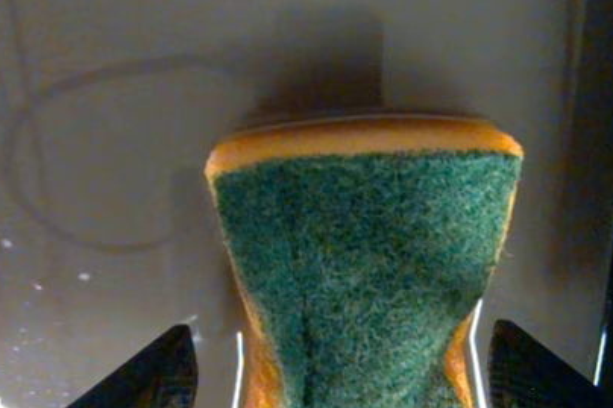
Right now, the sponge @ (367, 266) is 2 cm from the gripper tips.
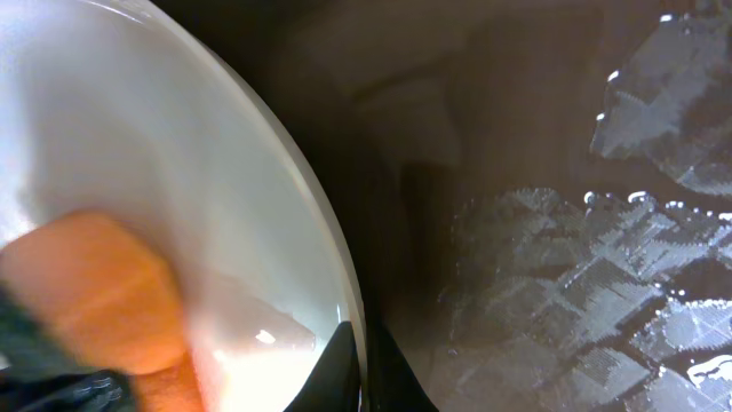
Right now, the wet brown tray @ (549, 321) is 4 cm from the gripper tips.
